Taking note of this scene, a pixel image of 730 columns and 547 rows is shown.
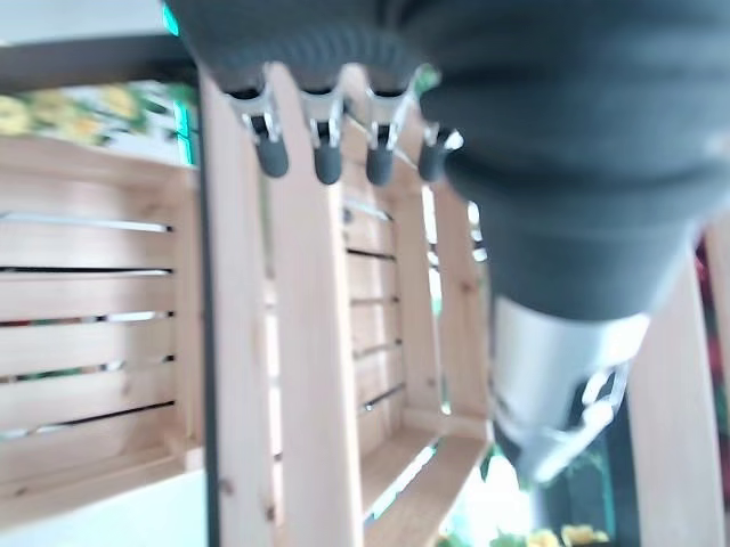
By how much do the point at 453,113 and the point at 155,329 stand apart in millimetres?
708

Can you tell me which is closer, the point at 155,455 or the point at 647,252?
the point at 647,252

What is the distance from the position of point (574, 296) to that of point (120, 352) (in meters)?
0.71

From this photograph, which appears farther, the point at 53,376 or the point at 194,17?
the point at 53,376

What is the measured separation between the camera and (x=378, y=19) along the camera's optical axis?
63 mm

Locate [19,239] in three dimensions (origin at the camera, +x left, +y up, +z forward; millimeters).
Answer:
(516, 79, 519)

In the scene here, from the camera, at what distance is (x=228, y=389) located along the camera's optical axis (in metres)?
0.30

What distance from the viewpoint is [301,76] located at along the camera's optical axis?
0.339 feet

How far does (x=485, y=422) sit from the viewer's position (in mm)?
567

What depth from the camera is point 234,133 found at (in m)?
0.31

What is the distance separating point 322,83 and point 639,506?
1.303 feet

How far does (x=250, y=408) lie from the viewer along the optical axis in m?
0.29

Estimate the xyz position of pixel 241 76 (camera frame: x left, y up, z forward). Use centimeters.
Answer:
(3.4, 5.7, 9.3)

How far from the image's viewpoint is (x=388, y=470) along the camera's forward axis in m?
0.50

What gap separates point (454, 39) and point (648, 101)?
0.03 metres

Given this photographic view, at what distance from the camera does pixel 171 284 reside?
2.163ft

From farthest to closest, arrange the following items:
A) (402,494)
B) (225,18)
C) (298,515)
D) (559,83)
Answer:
1. (402,494)
2. (298,515)
3. (225,18)
4. (559,83)

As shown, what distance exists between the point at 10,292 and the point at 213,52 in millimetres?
651

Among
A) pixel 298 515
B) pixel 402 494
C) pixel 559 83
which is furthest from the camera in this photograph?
pixel 402 494

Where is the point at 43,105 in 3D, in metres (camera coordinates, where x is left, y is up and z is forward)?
(0.336, 0.193, 0.361)

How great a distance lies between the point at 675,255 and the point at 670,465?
1.090 feet

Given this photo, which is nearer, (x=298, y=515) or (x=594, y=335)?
(x=594, y=335)

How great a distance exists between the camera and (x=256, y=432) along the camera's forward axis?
0.925ft
